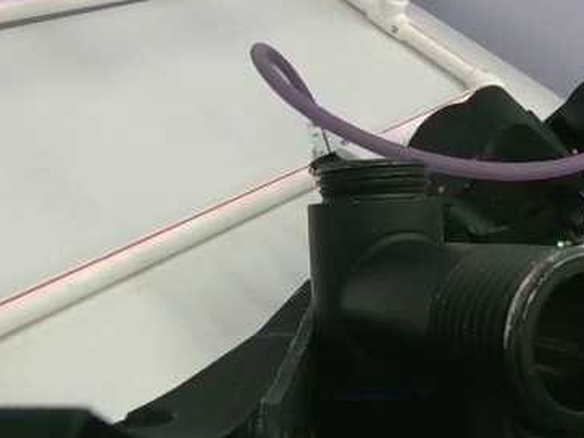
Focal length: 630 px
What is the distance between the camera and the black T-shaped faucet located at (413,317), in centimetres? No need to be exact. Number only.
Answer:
9
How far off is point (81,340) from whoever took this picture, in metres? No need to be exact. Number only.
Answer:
0.48
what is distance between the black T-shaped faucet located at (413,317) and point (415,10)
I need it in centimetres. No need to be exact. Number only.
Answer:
97
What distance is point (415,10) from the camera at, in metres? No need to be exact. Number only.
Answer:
0.98
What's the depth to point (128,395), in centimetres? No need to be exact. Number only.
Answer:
45
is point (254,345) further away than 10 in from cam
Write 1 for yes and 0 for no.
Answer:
0
